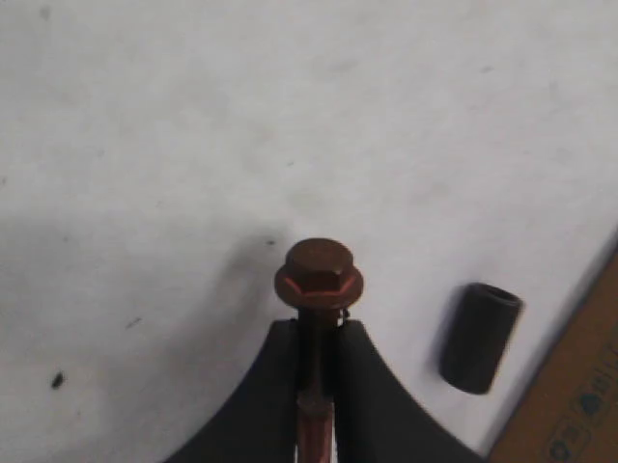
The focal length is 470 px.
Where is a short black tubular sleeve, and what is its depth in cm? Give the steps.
Position in the image: (479, 338)
Opposite edges: (454, 388), (496, 287)
Size in the image = sqrt((496 - 454)^2 + (388 - 287)^2) = 109 px
Actual size: about 3.9 cm
Distance = focal length * actual size / size in the image = 470 * 3.9 / 109 = 16.8 cm
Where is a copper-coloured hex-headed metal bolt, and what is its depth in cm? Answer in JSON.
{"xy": [319, 273], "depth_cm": 8.9}
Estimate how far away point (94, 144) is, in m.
0.107
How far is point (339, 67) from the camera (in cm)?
12.5
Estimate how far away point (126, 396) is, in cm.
13.4
